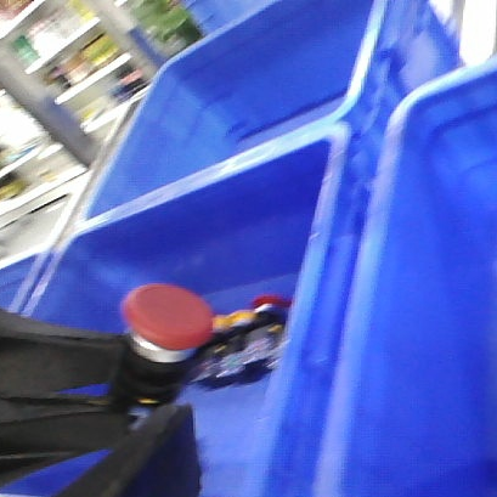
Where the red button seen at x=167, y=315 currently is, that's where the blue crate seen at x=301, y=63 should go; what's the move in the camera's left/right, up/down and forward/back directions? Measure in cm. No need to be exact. Left by 2 centimeters / down by 31 centimeters / back by 59 centimeters
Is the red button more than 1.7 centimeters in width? Yep
